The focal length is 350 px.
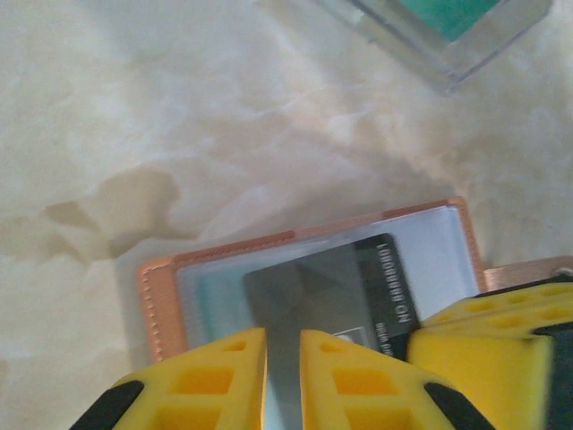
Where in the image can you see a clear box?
(430, 64)

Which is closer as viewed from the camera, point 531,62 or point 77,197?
point 77,197

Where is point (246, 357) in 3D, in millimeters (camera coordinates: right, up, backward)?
(-7, -29, -73)

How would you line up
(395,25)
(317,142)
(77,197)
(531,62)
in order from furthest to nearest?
(531,62), (395,25), (317,142), (77,197)

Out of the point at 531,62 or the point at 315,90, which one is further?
the point at 531,62

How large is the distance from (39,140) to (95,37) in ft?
0.128

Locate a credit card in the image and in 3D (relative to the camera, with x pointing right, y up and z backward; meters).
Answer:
[330, 287], at (0.017, -0.023, -0.118)

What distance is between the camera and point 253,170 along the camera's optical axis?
13.5 centimetres

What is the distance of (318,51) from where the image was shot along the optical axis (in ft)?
0.497

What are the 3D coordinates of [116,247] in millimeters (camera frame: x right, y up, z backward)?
(-53, -10, -113)

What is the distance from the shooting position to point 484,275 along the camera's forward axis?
18.5cm

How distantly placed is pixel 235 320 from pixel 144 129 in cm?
7.2

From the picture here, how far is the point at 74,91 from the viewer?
0.111 m

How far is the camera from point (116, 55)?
0.385ft

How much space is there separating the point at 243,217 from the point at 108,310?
5.5 cm

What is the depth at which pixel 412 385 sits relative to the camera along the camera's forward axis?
63 mm

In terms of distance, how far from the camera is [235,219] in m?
0.131

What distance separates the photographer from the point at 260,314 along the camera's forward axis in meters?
0.118

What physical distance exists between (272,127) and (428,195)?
0.086m
